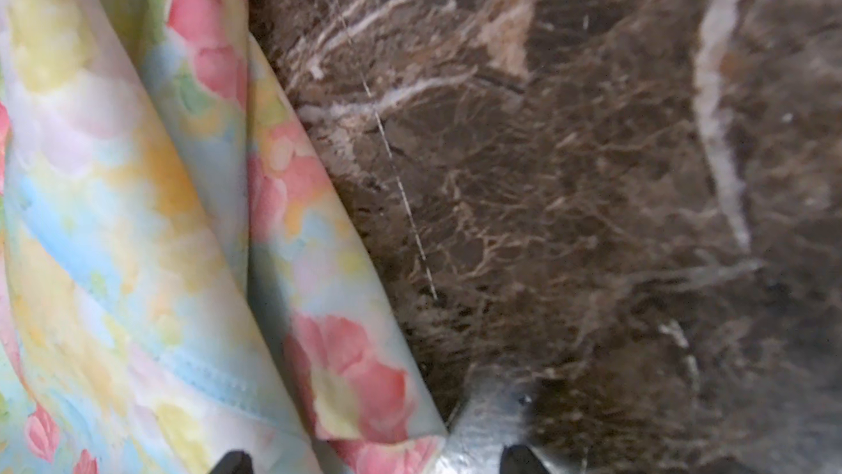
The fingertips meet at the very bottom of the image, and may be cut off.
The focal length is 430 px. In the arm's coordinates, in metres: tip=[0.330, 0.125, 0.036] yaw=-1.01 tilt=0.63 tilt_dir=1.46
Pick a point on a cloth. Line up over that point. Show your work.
Cloth: pixel (120, 304)
Going straight down, the gripper lands at: (409, 437)
Gap right in the image ≈ -0.063 m
Gap up in the image ≈ 0.031 m
Image right, in the arm's axes = (cos(yaw), sin(yaw)) = (cos(-1.01), sin(-1.01)) = (0.532, -0.847)
Image up, in the arm's axes = (-sin(yaw), cos(yaw)) = (0.847, 0.532)
Move = gap right × image right + gap up × image up = -0.063 × (0.532, -0.847) + 0.031 × (0.847, 0.532) = (-0.007, 0.070) m
Goal = tip + move = (0.330, 0.125) + (-0.007, 0.070) = (0.323, 0.195) m
Distance to move = √((-0.007)² + 0.070²) = 0.070 m
Lined up before the move (within 0.02 m)? 0.070 ≥ 0.02, so no
